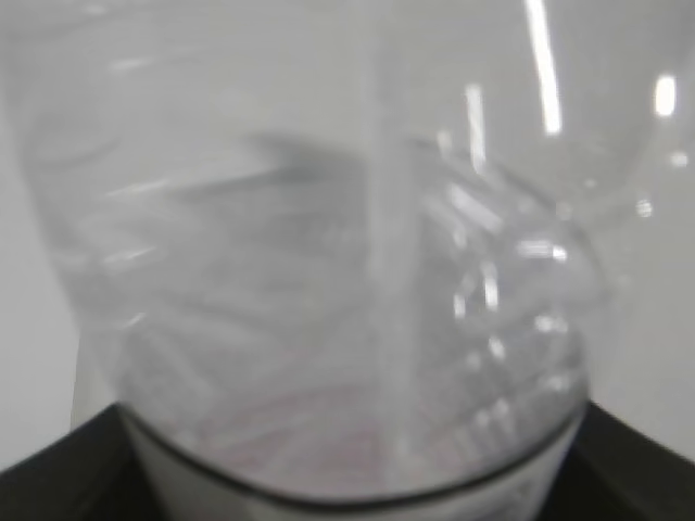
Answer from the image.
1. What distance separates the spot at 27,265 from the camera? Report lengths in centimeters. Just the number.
22.4
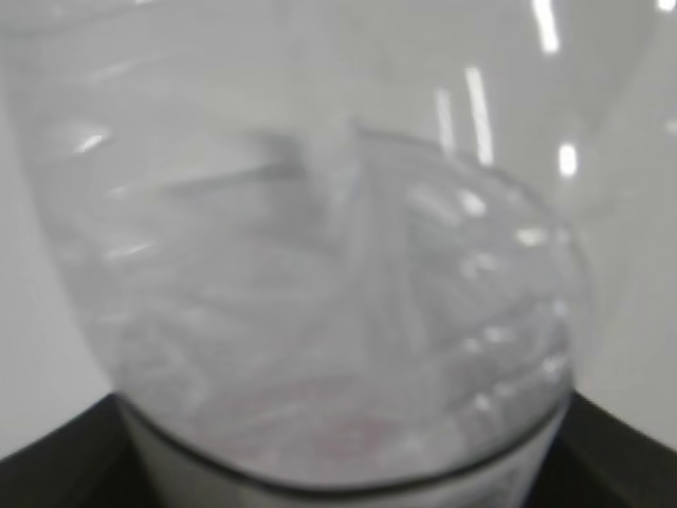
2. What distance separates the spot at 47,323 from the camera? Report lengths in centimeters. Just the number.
22.9
